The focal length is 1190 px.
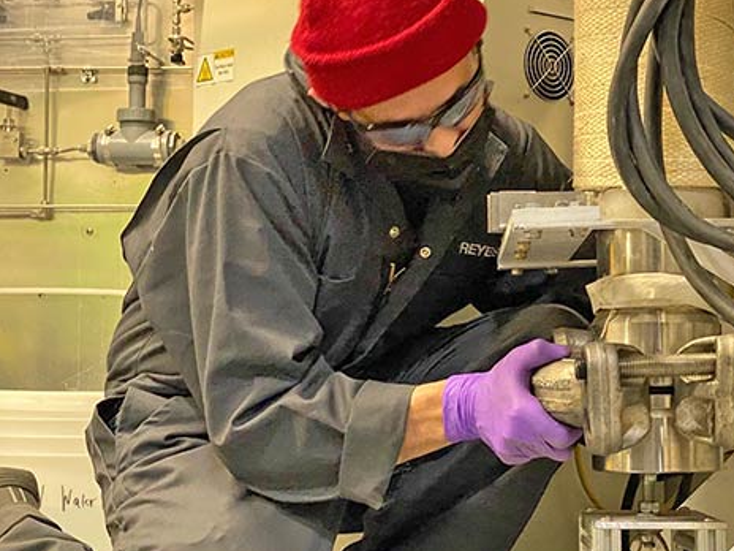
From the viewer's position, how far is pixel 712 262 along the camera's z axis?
102cm

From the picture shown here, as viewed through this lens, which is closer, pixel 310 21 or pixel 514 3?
pixel 310 21

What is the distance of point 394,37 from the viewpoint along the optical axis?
122cm

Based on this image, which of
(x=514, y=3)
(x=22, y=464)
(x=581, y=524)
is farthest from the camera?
(x=22, y=464)

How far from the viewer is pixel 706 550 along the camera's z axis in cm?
114

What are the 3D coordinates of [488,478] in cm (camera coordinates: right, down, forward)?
(15, 26, 151)

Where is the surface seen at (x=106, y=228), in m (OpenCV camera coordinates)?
(-0.66, -0.12, 3.04)

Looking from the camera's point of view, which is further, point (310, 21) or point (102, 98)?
point (102, 98)

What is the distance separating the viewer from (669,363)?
101cm

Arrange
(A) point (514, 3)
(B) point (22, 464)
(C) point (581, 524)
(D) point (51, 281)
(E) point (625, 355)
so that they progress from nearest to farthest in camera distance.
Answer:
(E) point (625, 355), (C) point (581, 524), (A) point (514, 3), (B) point (22, 464), (D) point (51, 281)

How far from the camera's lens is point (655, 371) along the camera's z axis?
1012 millimetres

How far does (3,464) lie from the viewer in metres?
2.24

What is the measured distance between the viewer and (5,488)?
5.76 feet

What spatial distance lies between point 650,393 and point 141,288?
2.05 feet

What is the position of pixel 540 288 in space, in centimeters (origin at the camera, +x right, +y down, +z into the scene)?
(23, 2, 156)

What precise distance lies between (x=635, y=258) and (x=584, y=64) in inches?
7.8

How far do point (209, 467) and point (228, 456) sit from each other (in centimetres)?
10

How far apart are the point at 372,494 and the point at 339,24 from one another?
0.49 meters

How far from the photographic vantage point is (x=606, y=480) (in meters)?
1.73

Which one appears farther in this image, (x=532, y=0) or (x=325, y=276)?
(x=532, y=0)

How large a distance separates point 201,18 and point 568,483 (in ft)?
3.59

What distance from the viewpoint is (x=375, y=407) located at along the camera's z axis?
1.21 meters

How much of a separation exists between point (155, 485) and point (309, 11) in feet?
1.88
